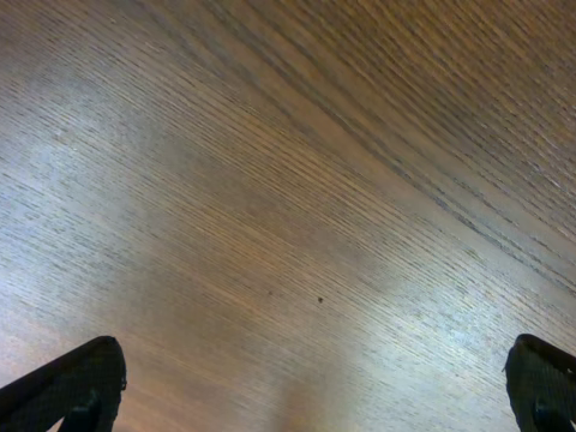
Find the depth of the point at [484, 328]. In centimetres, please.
Somewhere near 18.6 centimetres.
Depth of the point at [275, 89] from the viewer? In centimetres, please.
About 14.8 centimetres from the camera.
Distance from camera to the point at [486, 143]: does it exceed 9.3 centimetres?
Yes
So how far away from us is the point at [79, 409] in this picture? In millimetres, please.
I'd say 83 millimetres.
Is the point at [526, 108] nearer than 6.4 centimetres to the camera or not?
No
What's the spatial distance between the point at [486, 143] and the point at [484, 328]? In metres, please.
Just about 0.098 metres.
